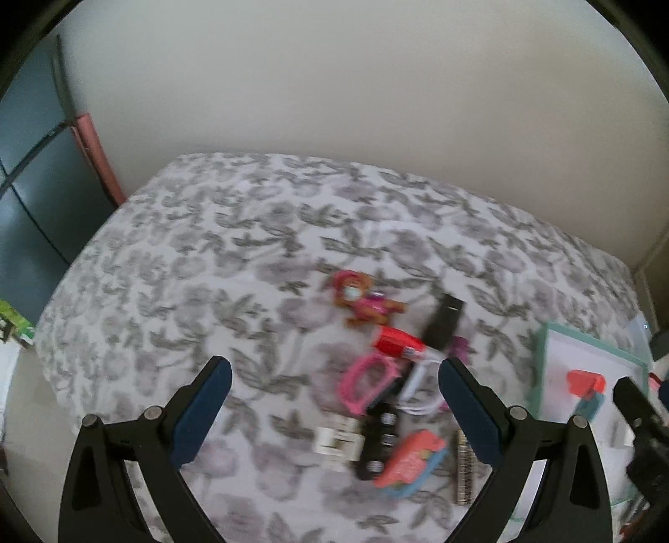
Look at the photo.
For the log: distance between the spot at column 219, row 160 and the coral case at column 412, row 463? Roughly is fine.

Best guess: 0.70 m.

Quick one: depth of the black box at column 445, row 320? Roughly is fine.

Its depth is about 0.22 m.

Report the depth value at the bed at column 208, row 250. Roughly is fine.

Estimated at 0.36 m.

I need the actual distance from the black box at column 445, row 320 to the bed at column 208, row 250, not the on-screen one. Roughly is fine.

I'd say 0.34 m.

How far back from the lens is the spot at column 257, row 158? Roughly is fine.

It's roughly 0.52 m from the lens.

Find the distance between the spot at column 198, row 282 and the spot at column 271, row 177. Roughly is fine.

roughly 0.26 m

